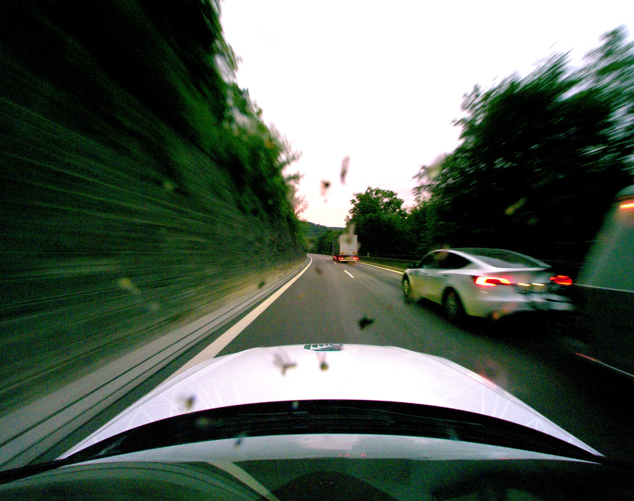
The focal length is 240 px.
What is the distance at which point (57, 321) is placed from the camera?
111 inches

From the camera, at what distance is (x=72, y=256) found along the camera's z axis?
3.25m

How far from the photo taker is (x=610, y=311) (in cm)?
250

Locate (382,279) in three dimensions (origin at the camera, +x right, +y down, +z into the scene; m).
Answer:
(3.55, 1.57, 12.99)

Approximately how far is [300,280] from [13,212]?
1082 cm

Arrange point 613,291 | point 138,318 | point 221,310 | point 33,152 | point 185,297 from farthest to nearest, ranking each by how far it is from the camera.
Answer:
1. point 221,310
2. point 185,297
3. point 138,318
4. point 33,152
5. point 613,291

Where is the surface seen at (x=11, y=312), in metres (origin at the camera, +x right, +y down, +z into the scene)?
(-3.06, 0.61, 2.48)

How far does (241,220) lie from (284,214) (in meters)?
15.8

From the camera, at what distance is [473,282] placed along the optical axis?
443 centimetres

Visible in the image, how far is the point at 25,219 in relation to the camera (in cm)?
277

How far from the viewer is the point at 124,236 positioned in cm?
412

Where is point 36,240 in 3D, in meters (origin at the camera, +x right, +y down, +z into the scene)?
(-3.22, -0.12, 2.84)

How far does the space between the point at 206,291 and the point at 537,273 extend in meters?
6.62

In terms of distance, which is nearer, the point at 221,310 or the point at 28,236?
the point at 28,236

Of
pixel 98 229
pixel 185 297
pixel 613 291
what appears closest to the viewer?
pixel 613 291

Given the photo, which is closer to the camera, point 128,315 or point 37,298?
point 37,298

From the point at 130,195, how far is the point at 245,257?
5372 mm

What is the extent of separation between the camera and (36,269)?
2.77m

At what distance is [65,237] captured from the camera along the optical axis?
10.4ft

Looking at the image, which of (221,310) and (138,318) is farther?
(221,310)

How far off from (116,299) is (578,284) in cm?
678

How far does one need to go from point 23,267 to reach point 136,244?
1.72 meters

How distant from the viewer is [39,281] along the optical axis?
2765 millimetres
